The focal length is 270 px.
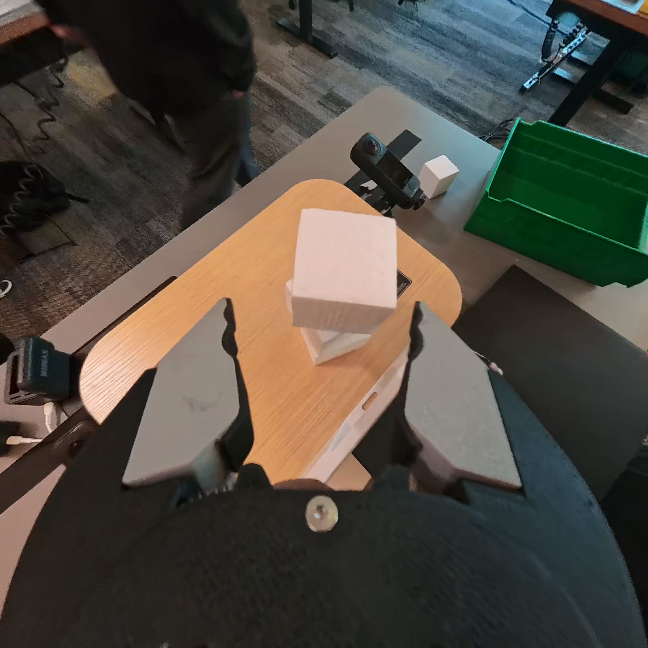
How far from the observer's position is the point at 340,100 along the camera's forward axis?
5.986ft

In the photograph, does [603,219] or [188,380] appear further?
[603,219]

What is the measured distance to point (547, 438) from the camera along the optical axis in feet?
0.220

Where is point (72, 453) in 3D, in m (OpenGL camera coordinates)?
(-0.231, -0.119, -0.249)

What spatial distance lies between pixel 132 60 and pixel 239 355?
2.821 ft

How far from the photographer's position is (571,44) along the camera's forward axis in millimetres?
1985

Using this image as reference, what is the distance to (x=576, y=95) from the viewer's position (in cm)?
122.1

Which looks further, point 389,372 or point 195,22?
point 195,22

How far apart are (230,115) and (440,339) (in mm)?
1017

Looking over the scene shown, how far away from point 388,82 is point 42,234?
2.321 meters

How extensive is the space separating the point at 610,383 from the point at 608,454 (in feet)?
0.344

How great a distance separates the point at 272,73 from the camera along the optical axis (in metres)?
1.897

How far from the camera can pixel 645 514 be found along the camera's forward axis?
0.333 metres

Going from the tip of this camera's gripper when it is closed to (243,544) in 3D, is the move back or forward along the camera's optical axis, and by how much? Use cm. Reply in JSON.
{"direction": "back", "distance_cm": 10.6}

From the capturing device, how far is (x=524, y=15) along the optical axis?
7.217ft

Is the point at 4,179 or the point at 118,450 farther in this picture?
the point at 4,179

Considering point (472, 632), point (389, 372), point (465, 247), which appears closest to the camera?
point (472, 632)

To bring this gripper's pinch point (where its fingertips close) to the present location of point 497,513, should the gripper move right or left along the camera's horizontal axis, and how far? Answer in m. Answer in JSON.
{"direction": "right", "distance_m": 0.034}

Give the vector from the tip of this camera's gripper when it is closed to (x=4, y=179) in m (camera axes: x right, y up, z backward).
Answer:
(-1.582, 0.701, -1.194)

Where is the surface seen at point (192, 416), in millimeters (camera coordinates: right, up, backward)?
(-35, -25, -72)

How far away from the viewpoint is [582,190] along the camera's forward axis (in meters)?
0.546

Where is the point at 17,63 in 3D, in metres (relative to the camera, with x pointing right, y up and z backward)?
(-1.051, 0.891, -0.932)

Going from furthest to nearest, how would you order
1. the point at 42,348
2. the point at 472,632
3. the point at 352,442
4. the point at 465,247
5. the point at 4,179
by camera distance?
the point at 4,179
the point at 465,247
the point at 42,348
the point at 352,442
the point at 472,632

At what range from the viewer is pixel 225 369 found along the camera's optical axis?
8.7 centimetres

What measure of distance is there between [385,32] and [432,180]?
250.7 cm

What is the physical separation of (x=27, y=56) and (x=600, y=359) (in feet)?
5.996

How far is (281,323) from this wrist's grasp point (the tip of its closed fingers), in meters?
0.125
